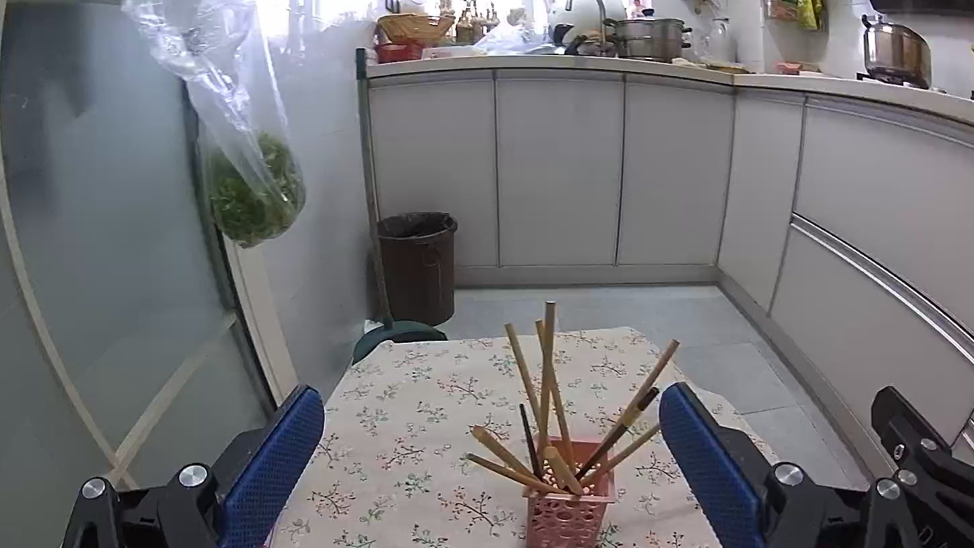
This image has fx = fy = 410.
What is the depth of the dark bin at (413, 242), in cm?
120.1
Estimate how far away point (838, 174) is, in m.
0.700
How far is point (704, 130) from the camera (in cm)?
119.8
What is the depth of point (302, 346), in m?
0.812
